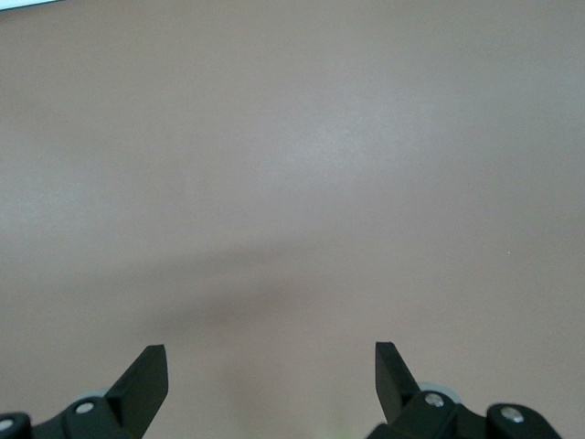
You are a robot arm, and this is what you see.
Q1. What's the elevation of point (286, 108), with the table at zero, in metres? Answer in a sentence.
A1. Measured up from the table, point (286, 108) is at 0.000 m.

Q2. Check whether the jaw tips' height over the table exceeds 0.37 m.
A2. Yes

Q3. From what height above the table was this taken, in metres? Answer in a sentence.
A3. The lens's height over the table is 0.649 m.

